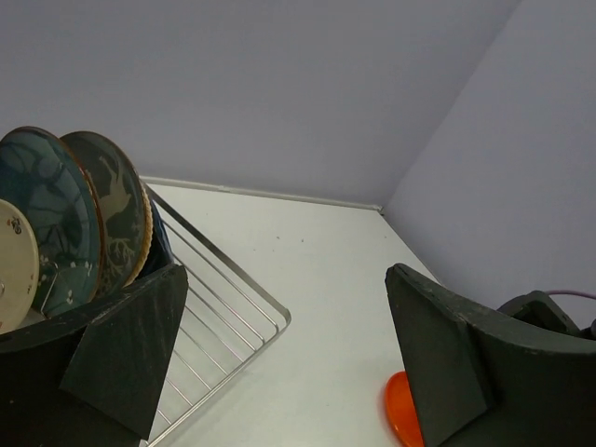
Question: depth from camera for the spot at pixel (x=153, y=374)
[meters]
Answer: 0.116

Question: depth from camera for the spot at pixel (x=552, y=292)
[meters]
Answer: 0.758

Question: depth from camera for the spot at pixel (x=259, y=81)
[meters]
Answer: 0.738

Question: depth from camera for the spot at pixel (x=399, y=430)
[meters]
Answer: 0.514

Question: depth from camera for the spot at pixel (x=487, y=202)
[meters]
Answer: 0.910

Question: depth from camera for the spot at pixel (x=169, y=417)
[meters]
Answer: 0.411

